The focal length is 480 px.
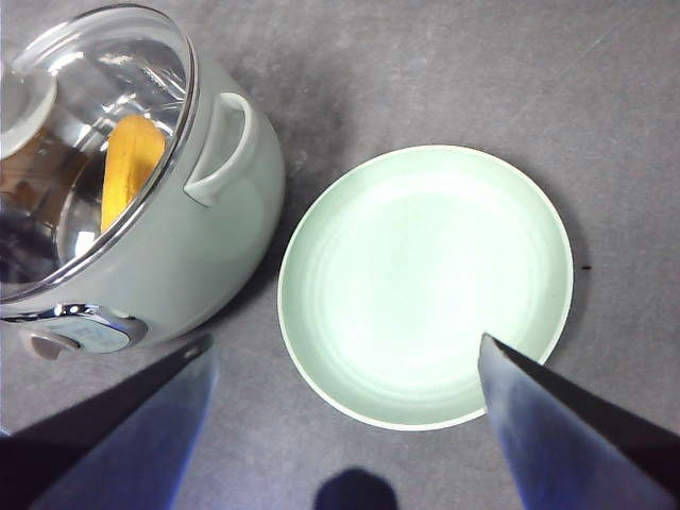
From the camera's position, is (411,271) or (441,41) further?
(441,41)

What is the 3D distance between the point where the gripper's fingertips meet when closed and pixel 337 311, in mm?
222

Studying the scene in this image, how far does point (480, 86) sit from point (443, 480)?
0.29 metres

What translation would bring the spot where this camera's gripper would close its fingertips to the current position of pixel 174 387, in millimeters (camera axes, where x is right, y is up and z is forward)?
(-37, -3, -31)

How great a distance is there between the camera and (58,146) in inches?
16.69

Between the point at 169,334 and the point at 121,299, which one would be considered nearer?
the point at 121,299

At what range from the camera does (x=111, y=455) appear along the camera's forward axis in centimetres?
8.2

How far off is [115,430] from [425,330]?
26.1 centimetres

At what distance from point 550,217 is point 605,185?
2.09 inches

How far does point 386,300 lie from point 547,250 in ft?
0.37

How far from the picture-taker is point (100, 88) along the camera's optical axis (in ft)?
1.35

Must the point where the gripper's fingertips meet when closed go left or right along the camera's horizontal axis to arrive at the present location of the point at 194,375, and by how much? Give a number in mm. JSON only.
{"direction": "left", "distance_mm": 36}

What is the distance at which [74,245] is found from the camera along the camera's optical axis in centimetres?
42.5

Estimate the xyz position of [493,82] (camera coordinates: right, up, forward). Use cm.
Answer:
(11.6, 13.7, 38.5)

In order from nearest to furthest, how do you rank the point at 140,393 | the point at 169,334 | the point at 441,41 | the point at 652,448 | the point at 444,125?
1. the point at 652,448
2. the point at 140,393
3. the point at 169,334
4. the point at 444,125
5. the point at 441,41

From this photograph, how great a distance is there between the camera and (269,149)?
367 millimetres

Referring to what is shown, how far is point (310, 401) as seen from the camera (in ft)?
1.12

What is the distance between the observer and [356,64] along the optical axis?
44.9 centimetres

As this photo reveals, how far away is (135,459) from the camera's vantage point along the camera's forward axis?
0.09m

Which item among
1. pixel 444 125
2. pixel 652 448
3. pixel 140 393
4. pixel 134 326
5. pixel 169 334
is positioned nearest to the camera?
pixel 652 448

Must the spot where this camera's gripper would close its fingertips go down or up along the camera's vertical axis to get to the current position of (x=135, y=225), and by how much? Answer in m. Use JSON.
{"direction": "up", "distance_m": 0.042}

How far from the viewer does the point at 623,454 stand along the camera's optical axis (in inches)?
3.01

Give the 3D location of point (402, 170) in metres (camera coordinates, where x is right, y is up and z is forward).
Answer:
(0.041, 0.063, 0.364)

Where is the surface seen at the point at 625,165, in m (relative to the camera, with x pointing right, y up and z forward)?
(0.184, 0.059, 0.321)

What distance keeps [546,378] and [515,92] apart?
32.1 centimetres

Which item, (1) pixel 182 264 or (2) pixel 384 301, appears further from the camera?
(2) pixel 384 301

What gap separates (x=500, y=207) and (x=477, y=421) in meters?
0.14
